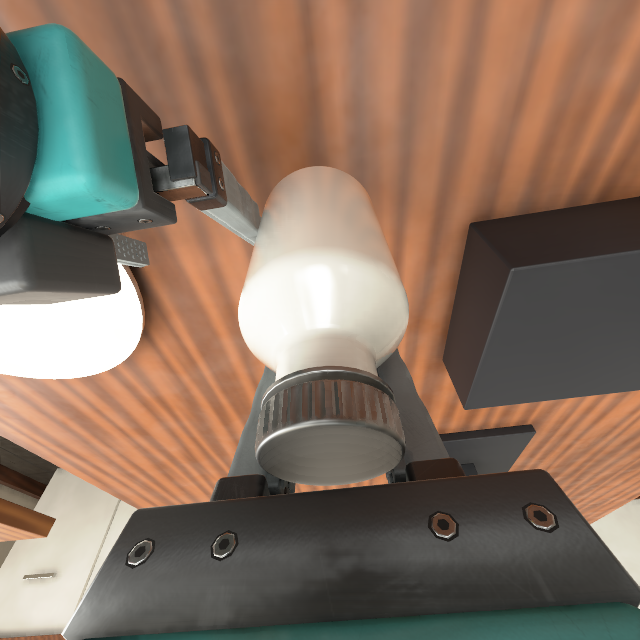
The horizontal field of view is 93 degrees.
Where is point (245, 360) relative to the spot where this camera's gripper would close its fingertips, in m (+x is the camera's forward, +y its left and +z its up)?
(0.189, 0.094, -0.041)

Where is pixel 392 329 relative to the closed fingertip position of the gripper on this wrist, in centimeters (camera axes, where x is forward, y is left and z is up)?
(-7.9, -1.5, 0.4)

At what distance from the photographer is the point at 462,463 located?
55.9cm

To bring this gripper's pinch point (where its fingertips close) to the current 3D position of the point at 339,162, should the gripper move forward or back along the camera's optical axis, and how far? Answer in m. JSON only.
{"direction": "forward", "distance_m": 0.047}

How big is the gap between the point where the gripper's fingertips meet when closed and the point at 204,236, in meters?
0.15

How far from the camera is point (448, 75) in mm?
184

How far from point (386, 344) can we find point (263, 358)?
0.04 m

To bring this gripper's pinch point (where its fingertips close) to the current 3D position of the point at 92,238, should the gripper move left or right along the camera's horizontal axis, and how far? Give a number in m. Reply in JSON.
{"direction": "left", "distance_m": 0.082}

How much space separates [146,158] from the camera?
96mm

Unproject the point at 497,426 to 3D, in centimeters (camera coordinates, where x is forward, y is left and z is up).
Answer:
(49.7, -29.1, -17.5)

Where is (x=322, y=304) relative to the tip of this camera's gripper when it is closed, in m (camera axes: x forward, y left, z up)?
(-0.089, 0.005, 0.011)

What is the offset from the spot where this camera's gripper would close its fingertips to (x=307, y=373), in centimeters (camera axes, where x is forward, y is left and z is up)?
(-10.2, 0.9, -0.5)

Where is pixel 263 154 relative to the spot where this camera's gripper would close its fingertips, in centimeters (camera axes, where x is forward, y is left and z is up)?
(4.1, 4.5, 12.1)

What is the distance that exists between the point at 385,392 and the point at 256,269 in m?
0.05

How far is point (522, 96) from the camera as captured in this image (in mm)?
193

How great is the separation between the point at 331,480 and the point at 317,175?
111mm

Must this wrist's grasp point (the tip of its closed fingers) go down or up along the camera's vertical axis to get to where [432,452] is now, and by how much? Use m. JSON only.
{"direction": "down", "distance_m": 0.026}

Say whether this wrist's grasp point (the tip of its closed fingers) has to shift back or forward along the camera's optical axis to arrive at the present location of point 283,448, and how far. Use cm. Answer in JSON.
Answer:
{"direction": "back", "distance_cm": 10.5}

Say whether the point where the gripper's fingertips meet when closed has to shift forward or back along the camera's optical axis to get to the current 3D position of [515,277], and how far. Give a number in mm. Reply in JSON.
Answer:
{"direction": "forward", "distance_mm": 35}

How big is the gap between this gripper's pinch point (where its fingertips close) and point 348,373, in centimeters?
10.2
